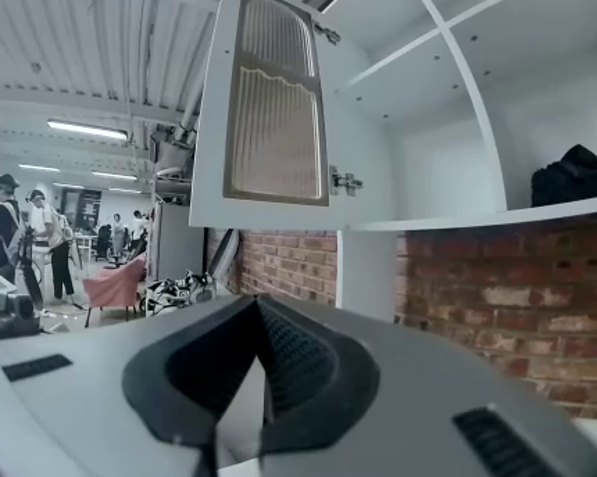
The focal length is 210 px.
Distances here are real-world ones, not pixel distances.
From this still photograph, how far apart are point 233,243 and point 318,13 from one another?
1393mm

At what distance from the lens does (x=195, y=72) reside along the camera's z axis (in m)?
1.61

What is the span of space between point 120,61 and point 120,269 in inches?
91.51

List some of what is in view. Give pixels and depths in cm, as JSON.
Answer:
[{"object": "cabinet door", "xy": [278, 106], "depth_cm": 34.4}]

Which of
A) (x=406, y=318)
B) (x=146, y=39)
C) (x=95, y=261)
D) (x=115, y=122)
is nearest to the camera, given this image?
(x=406, y=318)

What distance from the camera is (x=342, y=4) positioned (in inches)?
14.89

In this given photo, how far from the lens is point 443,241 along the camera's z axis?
1.825ft

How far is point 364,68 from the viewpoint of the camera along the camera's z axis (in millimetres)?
530

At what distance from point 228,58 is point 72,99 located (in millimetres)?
3256

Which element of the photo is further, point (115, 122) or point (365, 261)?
point (115, 122)

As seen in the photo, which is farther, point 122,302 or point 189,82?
point 122,302

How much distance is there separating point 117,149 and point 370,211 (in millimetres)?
4498

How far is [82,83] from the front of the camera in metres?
1.25

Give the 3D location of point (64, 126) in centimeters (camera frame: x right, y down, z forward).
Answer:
(-320.2, -138.5, 152.4)

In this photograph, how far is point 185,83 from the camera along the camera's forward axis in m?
1.77

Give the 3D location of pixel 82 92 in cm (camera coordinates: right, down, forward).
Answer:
(-274.0, -176.7, 138.1)

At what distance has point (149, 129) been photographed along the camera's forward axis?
2.68m

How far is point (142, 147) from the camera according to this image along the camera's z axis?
10.310 ft
